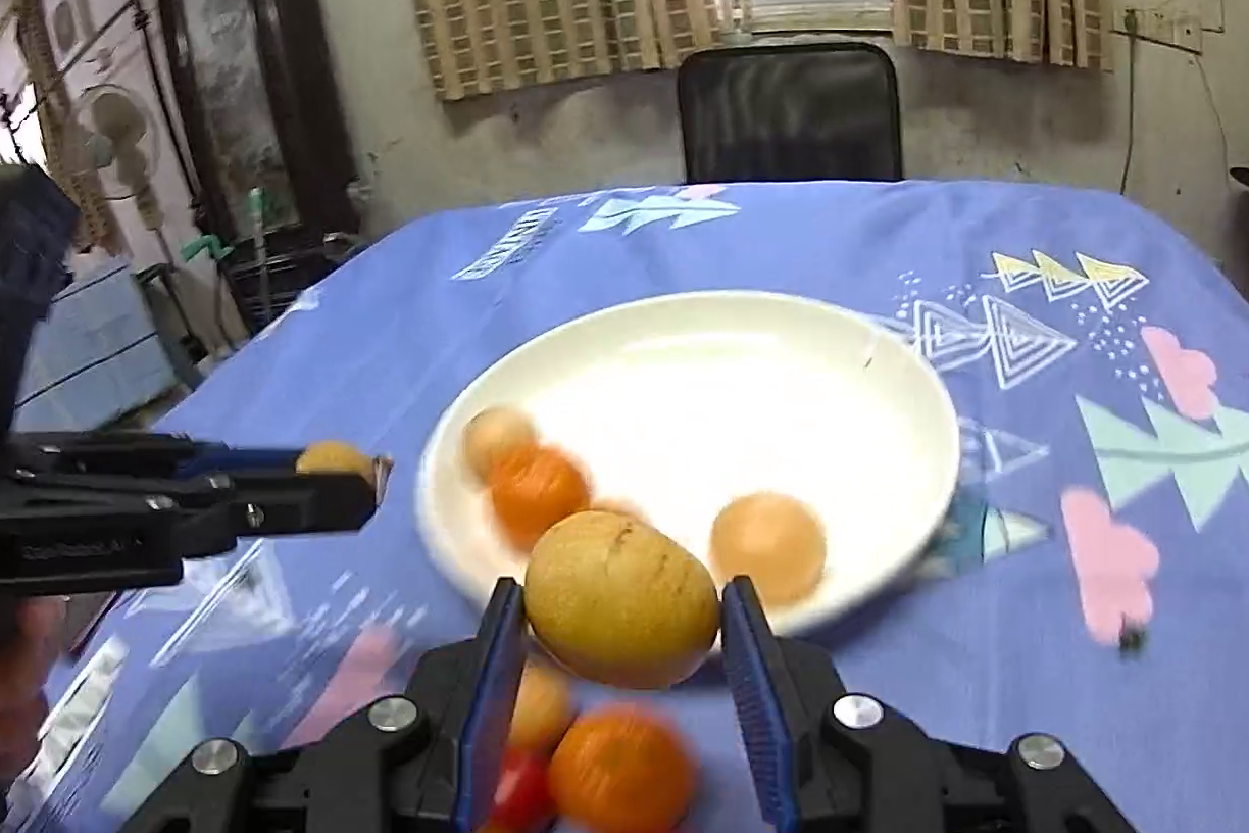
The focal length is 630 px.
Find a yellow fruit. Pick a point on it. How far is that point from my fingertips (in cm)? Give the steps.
Where the fingertips would meet: pixel (633, 609), depth: about 12.9 cm
Yellow fruit: pixel (621, 599), depth: about 10.6 cm
Ahead = object depth - fingertip depth = 10.6 - 12.9 = -2.3 cm
Right of the fingertips: about -0.2 cm
Down from the fingertips: about -0.9 cm
Distance = sqrt(ahead^2 + right^2 + down^2) = sqrt((-2.3)^2 + (-0.2)^2 + (-0.9)^2) = 2.5 cm
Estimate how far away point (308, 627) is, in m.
0.270
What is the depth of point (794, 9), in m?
1.074
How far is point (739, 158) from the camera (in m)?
1.115
